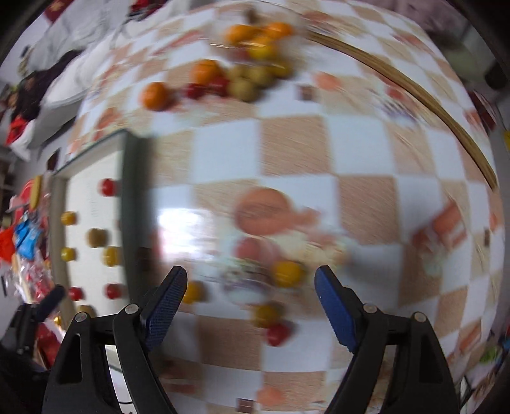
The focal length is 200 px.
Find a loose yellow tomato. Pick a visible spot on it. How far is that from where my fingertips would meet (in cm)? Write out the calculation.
Where the fingertips would meet: pixel (251, 271), depth ~ 12.9 cm
Loose yellow tomato: pixel (287, 274), depth ~ 14.3 cm
Ahead = object depth - fingertip depth = 14.3 - 12.9 = 1.4 cm
Right of the fingertips ~ 2.7 cm
Down from the fingertips ~ 0.6 cm
Distance = sqrt(ahead**2 + right**2 + down**2) = sqrt(1.4**2 + 2.7**2 + 0.6**2) = 3.1 cm
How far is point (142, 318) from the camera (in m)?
0.064
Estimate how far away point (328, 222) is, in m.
0.155
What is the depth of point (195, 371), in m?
0.162
